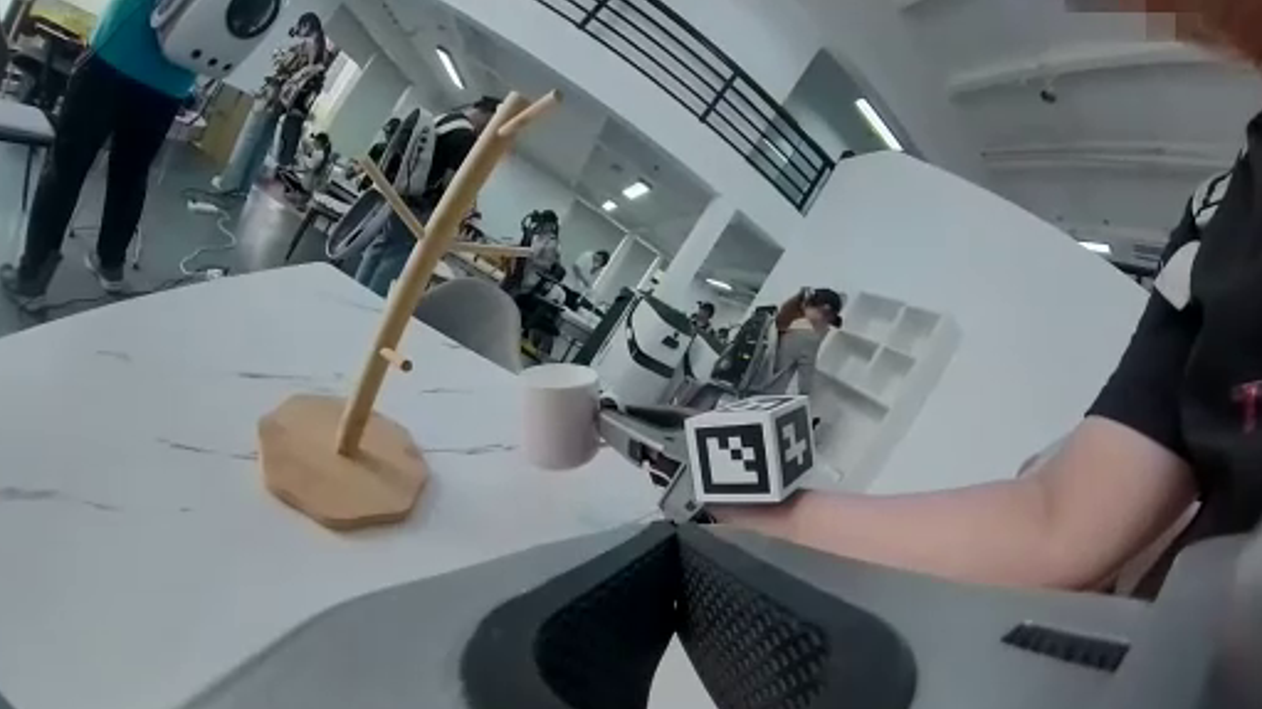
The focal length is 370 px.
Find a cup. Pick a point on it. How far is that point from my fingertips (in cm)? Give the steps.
Where the fingertips would meet: at (698, 509), depth ≈ 11.0 cm
Cup: at (556, 391), depth ≈ 30.7 cm
Forward = object depth − fingertip depth = 30.7 − 11.0 = 19.7 cm
Right of the fingertips ≈ -10.6 cm
Down from the fingertips ≈ -0.8 cm
Total distance = √(forward² + right² + down²) = √(19.7² + (-10.6)² + (-0.8)²) = 22.4 cm
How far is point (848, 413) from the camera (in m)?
2.194
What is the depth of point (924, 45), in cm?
346.0
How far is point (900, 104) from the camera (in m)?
3.781
